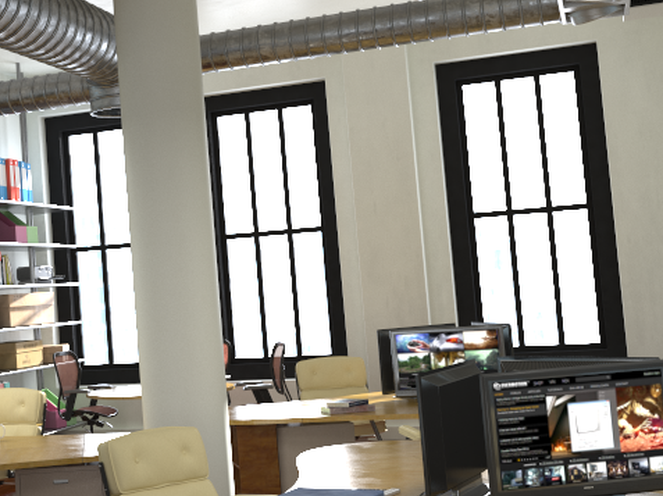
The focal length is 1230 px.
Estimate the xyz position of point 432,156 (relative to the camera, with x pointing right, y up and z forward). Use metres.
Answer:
(1.03, 0.98, 13.72)

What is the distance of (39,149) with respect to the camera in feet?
48.0

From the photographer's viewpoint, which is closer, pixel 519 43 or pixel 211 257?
pixel 211 257

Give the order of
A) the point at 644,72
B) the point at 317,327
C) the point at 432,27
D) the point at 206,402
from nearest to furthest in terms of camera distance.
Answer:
1. the point at 206,402
2. the point at 432,27
3. the point at 644,72
4. the point at 317,327

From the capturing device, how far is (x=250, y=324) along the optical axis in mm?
20607

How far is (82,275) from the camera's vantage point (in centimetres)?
2009

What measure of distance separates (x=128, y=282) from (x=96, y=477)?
12.8 metres

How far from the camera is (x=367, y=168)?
536 inches

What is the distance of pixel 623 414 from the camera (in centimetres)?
524

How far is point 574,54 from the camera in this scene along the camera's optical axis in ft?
44.8

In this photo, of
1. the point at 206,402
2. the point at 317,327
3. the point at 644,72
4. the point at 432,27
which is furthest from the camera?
the point at 317,327

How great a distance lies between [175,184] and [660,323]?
724 cm

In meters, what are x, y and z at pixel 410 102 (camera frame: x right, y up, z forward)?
(0.80, 1.55, 13.62)

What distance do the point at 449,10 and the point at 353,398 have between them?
3.17 m

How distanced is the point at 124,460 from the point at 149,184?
2.07 metres

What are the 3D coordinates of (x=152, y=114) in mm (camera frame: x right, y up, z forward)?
(-1060, 802, 7377)

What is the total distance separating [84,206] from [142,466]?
14.7m

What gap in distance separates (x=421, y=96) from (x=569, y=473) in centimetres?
897

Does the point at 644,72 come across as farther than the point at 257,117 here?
No

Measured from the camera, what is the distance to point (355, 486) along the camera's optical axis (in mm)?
5886

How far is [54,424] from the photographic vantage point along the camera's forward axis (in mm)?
13552

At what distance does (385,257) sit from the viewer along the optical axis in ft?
44.5

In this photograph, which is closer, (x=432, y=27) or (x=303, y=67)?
(x=432, y=27)
